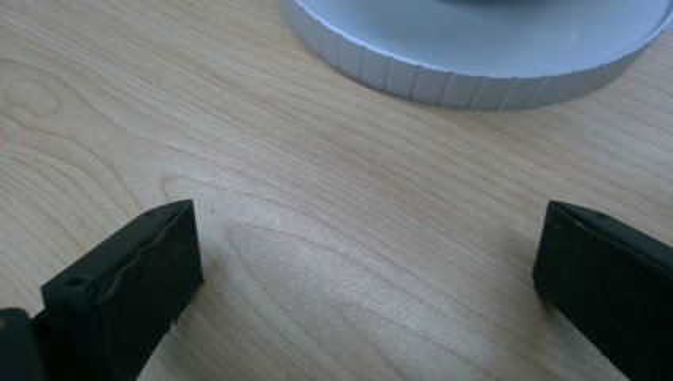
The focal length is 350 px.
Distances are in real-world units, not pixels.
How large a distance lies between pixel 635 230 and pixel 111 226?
13.0 cm

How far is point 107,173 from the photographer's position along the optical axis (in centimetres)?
11.0

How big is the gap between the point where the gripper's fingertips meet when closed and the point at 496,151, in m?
0.048

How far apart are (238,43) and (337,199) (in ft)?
0.258

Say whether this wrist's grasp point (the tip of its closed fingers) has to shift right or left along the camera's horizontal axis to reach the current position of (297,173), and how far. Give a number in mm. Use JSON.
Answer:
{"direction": "left", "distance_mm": 21}

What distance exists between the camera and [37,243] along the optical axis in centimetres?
10.0

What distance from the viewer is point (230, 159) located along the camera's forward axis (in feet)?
0.369

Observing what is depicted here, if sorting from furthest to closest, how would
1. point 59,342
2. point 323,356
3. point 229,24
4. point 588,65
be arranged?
point 229,24 → point 588,65 → point 323,356 → point 59,342

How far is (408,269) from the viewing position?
9.6 cm

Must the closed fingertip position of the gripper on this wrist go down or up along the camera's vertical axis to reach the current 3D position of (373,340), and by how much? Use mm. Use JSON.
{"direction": "down", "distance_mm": 32}

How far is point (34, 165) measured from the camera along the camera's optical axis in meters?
0.111

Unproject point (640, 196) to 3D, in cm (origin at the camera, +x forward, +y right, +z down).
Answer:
(10.6, 9.4, 0.2)

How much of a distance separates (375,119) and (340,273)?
55mm

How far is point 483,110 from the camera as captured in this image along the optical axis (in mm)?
121

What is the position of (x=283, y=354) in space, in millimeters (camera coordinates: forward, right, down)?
(86, -13, 41)

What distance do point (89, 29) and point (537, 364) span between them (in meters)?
0.195

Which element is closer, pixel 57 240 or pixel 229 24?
pixel 57 240

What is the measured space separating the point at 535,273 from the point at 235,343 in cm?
8.1

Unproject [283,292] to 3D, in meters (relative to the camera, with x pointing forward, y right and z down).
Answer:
(0.093, -0.014, 0.028)

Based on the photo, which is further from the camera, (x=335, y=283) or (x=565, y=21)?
(x=565, y=21)

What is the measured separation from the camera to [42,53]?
0.135 m

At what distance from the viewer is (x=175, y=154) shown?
0.371 ft

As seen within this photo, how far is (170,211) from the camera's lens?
0.239ft

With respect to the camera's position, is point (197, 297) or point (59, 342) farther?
point (197, 297)

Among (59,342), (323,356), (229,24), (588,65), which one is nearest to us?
(59,342)

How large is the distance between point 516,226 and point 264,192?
0.076 metres

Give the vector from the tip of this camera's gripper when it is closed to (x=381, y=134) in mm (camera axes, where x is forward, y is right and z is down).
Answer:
(4, 7, -25)
